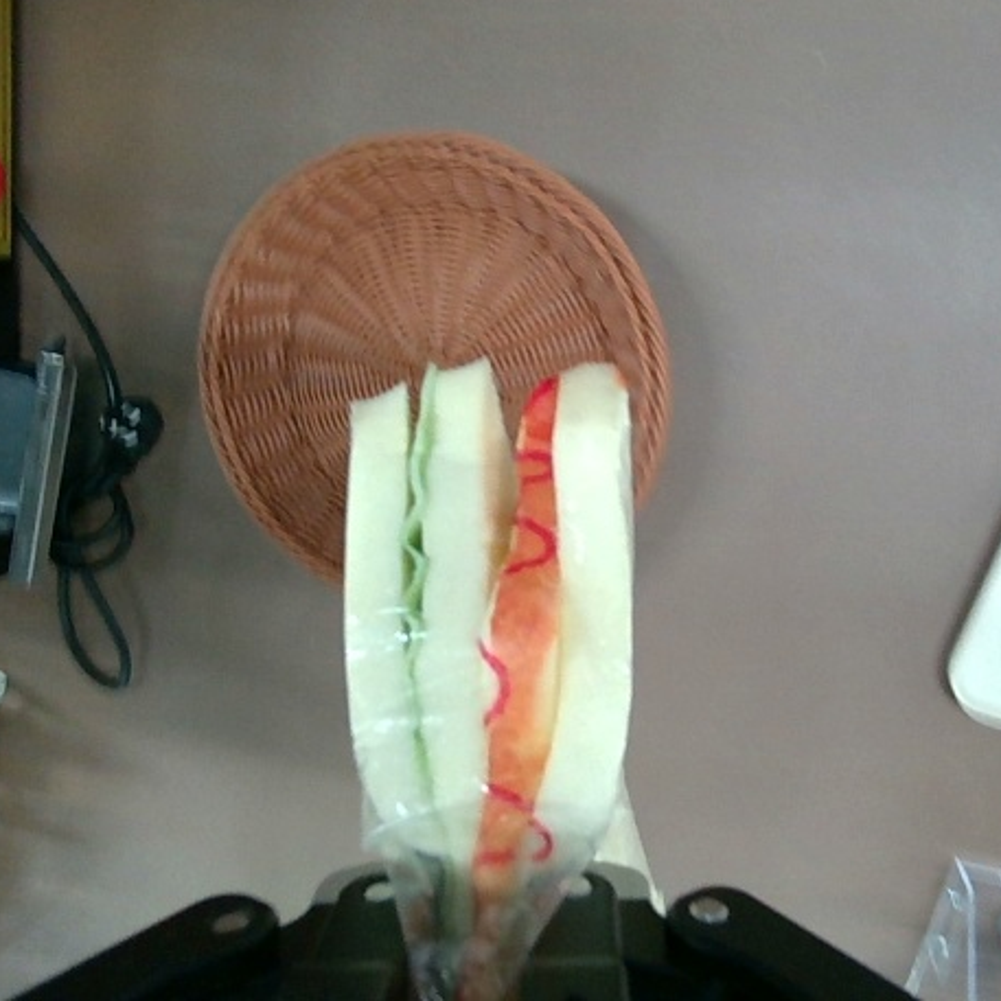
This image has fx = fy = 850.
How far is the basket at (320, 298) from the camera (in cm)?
52.3
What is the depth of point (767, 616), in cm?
57.9
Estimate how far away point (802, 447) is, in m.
0.550
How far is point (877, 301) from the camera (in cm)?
52.4
